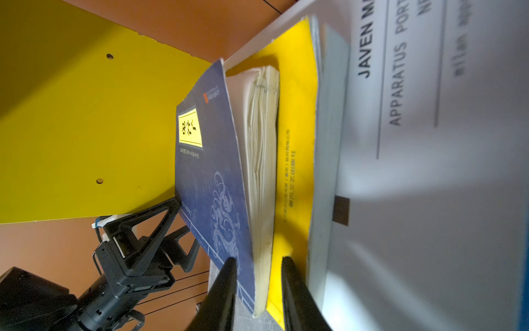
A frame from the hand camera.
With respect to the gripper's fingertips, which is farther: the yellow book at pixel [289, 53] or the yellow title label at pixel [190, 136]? The yellow title label
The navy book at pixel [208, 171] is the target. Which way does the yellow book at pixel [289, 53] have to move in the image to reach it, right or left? Left
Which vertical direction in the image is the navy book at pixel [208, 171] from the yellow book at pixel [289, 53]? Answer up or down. Down
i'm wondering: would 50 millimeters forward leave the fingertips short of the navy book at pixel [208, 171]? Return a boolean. True
